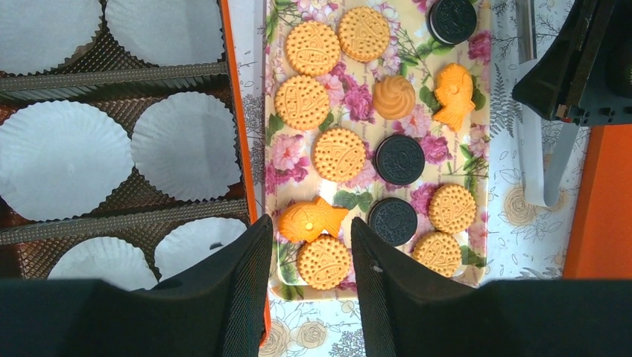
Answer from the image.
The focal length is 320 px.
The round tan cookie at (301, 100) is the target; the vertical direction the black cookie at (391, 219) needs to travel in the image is up.
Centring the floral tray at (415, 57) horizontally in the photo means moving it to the left.
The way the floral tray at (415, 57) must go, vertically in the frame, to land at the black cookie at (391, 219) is down.
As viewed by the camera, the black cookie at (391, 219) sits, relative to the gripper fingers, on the right.
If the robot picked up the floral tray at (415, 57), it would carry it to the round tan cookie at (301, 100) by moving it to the left in the frame.
